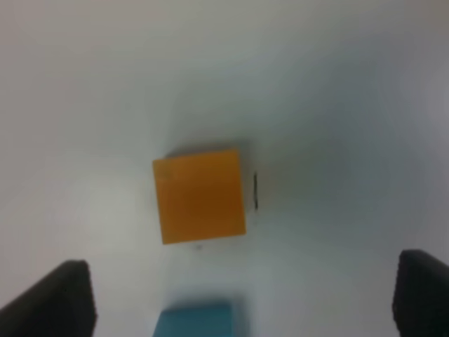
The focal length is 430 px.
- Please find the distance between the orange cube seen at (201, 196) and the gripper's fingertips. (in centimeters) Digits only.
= 8.1
